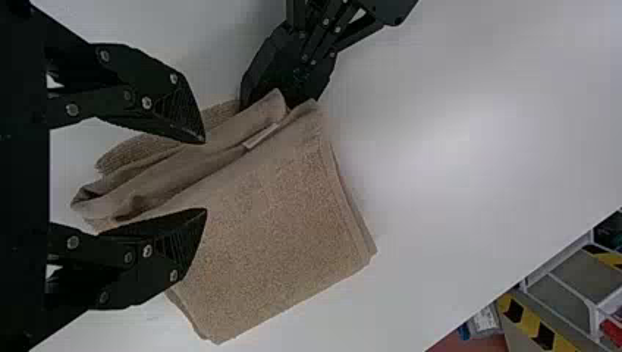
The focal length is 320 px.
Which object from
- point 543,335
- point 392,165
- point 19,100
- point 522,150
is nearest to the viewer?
point 19,100

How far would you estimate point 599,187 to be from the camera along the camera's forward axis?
48.5 centimetres

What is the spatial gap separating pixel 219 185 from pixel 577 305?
2277mm

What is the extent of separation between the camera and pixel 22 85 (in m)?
0.095

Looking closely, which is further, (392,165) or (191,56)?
(392,165)

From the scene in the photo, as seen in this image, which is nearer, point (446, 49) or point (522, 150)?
point (446, 49)

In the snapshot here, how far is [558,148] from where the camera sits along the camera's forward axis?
42.1cm

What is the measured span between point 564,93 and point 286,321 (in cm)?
43.4

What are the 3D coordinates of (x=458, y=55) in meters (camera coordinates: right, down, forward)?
(0.142, -0.119, 0.316)

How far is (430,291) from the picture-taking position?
44.0cm

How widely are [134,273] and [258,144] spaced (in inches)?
5.29

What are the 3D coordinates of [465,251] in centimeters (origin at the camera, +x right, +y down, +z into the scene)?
(20.6, 10.6, 43.5)

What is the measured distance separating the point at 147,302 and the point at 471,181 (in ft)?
1.244

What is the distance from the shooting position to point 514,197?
42.7 cm

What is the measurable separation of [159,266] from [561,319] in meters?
2.300

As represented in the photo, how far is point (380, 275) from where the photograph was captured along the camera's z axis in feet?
1.294

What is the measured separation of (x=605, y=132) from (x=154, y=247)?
1.866 feet

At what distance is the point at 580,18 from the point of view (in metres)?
0.351

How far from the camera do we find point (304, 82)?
240mm

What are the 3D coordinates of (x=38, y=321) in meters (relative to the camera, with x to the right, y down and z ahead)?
(-0.089, 0.048, 0.102)

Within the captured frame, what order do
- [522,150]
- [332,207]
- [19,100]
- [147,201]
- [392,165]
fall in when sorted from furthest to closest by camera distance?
[522,150] → [392,165] → [332,207] → [147,201] → [19,100]

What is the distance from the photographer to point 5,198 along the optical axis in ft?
0.305

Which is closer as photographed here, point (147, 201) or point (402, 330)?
point (147, 201)
